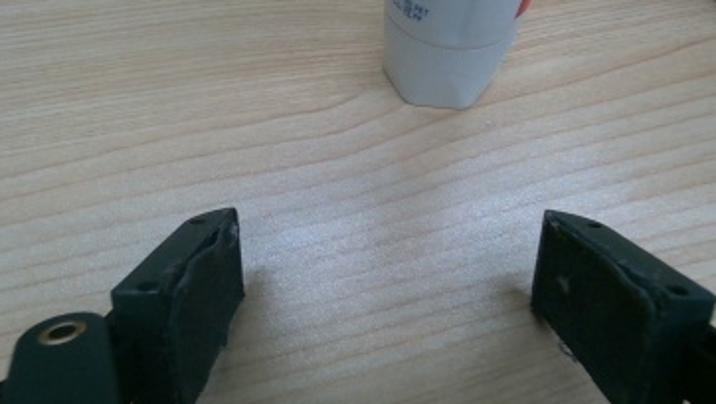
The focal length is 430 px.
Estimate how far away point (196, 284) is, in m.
0.071
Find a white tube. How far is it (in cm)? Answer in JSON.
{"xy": [453, 12], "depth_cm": 10.2}
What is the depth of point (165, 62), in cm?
14.2
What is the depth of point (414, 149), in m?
0.126
